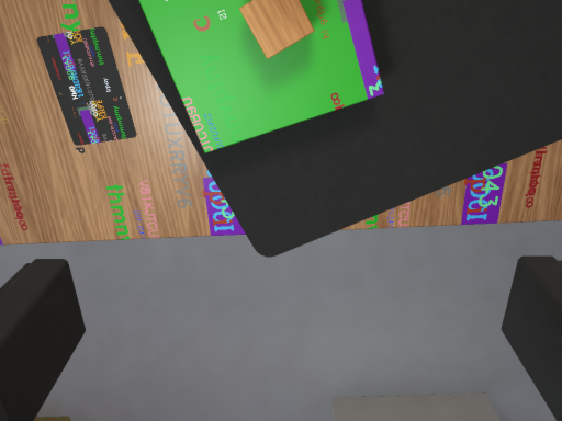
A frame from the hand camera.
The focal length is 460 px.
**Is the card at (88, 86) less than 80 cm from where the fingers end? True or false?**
true

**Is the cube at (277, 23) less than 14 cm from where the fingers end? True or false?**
false

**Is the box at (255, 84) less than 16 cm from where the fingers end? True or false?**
false

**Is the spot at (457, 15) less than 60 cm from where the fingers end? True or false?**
true

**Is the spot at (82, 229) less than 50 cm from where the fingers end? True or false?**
true

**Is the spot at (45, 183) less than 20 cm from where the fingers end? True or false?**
false

